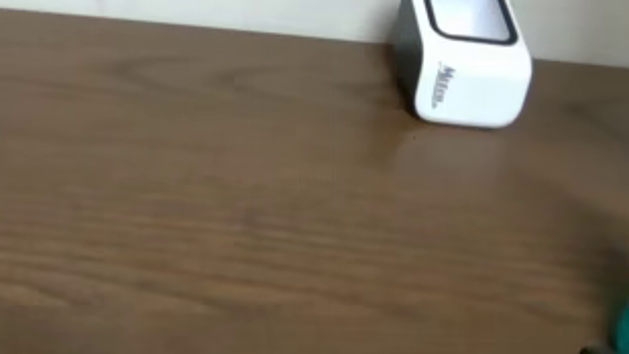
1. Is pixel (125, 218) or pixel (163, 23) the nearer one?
pixel (125, 218)
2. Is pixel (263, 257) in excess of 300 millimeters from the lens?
yes
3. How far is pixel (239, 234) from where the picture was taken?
377 millimeters
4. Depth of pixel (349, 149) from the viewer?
477 millimeters
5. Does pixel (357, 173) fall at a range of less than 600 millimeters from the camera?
yes
